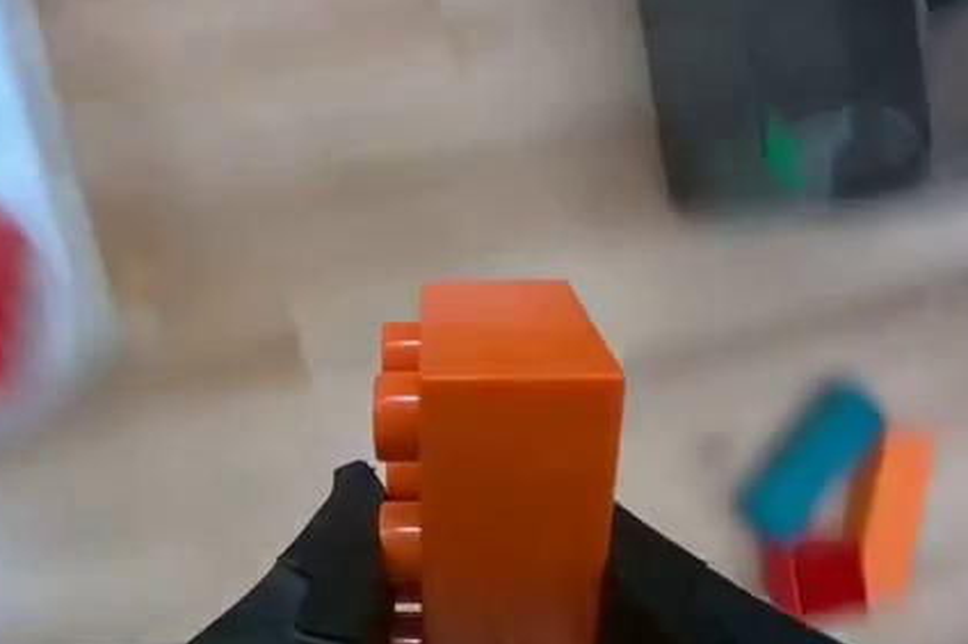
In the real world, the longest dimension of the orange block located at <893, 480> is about 7.3 centimetres.
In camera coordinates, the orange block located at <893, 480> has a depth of 31.3 centimetres.
